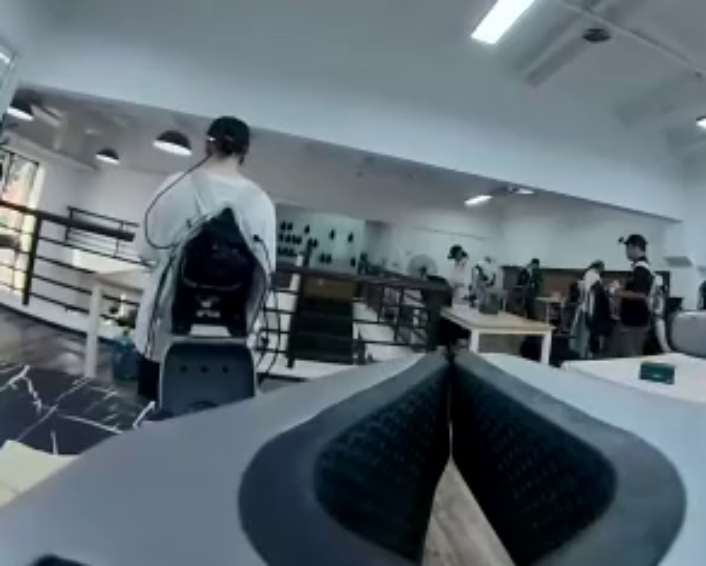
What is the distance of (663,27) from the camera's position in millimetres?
2113

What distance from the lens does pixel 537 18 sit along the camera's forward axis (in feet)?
8.839

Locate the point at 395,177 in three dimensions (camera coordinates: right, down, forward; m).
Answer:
(0.713, -1.845, 6.265)

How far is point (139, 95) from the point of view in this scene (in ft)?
11.043

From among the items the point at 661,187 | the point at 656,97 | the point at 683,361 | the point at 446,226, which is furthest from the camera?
the point at 446,226

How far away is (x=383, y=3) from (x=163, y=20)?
2.502 meters

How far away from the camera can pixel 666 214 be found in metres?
4.189

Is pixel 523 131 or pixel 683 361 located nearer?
pixel 683 361

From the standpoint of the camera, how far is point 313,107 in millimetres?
3553

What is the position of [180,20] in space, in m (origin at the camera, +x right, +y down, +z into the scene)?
(-2.094, -2.704, 3.319)

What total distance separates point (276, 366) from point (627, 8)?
15.890 feet

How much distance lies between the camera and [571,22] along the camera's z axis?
8.280ft

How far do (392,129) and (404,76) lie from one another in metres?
0.677

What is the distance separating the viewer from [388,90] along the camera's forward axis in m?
3.610

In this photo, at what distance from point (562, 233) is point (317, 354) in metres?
4.687

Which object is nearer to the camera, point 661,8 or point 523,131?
point 661,8

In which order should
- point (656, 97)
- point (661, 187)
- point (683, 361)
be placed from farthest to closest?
1. point (661, 187)
2. point (656, 97)
3. point (683, 361)

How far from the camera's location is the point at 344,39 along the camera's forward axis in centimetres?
349.6

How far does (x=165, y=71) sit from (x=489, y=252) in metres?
5.653

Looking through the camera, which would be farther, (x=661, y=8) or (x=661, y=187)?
(x=661, y=187)

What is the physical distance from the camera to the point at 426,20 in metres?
3.260

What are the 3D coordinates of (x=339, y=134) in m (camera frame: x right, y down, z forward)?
(-0.183, -1.518, 3.607)

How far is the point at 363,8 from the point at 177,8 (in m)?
2.149
